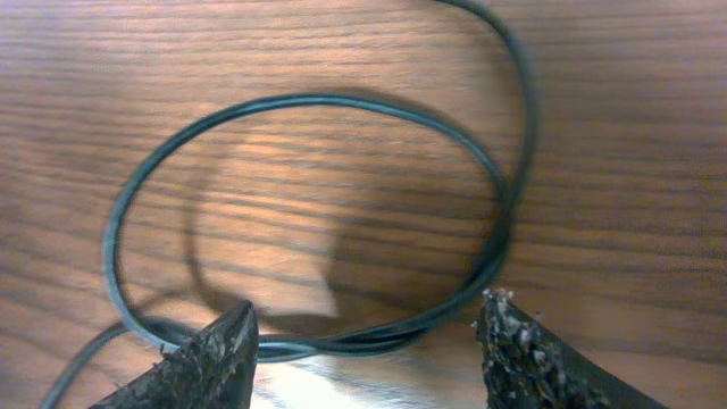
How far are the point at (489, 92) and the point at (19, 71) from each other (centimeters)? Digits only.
23.2
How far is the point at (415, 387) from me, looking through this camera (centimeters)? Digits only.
12.3
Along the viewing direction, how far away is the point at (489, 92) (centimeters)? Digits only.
14.0
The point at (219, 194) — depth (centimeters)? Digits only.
15.2
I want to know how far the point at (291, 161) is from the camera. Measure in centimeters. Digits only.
14.9
